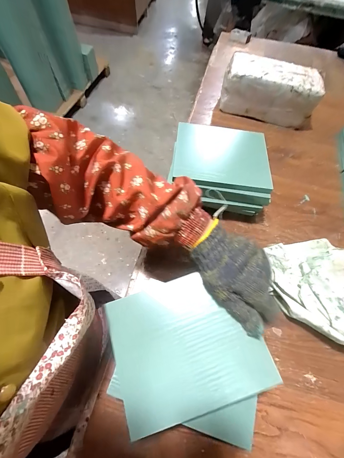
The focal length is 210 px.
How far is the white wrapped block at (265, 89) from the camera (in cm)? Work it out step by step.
Edge pixels: (224, 75), (322, 98)
True span ≈ 24.9 cm
Span in the image = √((322 − 224)² + (98 − 75)²) = 101 px
Depth = focal length × true span ÷ span in the image = 210 × 24.9 ÷ 101 = 51.8 cm
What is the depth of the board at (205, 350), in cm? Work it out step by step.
Edge pixels: (196, 272), (196, 431)
True span ≈ 19.2 cm
Span in the image = 431 − 272 = 159 px
Depth = focal length × true span ÷ span in the image = 210 × 19.2 ÷ 159 = 25.4 cm
